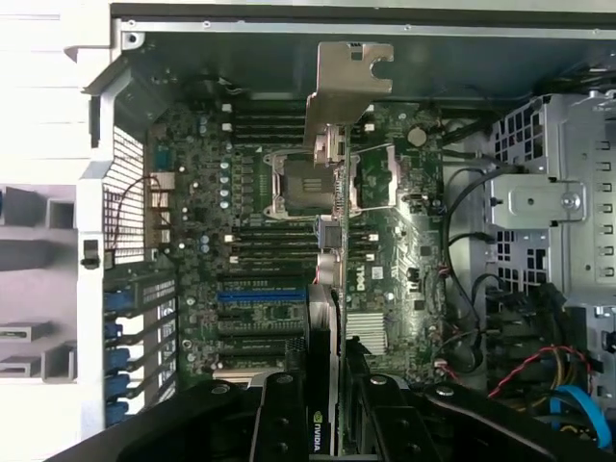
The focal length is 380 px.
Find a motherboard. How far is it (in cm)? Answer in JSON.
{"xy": [248, 196], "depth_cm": 39.7}
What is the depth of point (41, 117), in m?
0.41
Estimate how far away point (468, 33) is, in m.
0.26
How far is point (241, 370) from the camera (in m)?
0.39
